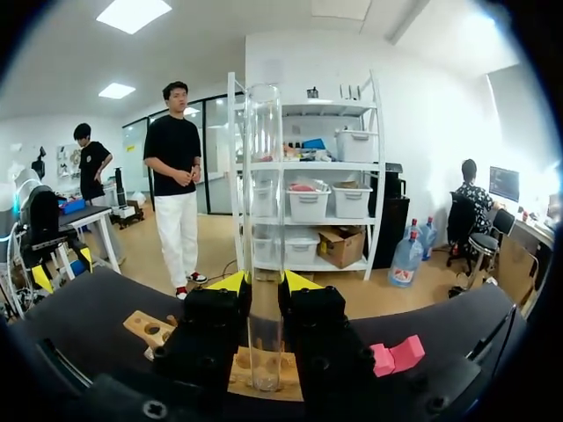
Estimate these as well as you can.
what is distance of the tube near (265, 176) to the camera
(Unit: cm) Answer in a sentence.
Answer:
Looking through the camera, the tube near (265, 176) is about 9.3 centimetres away.
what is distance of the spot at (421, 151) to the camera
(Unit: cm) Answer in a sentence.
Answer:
Looking through the camera, the spot at (421, 151) is about 142.8 centimetres away.
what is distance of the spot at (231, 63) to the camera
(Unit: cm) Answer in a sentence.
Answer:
Looking through the camera, the spot at (231, 63) is about 222.4 centimetres away.
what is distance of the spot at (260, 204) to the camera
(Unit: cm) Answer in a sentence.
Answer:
Looking through the camera, the spot at (260, 204) is about 9.1 centimetres away.
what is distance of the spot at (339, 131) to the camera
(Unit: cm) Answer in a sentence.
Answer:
Looking through the camera, the spot at (339, 131) is about 122.4 centimetres away.
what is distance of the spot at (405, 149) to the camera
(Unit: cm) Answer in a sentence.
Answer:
Looking through the camera, the spot at (405, 149) is about 147.9 centimetres away.
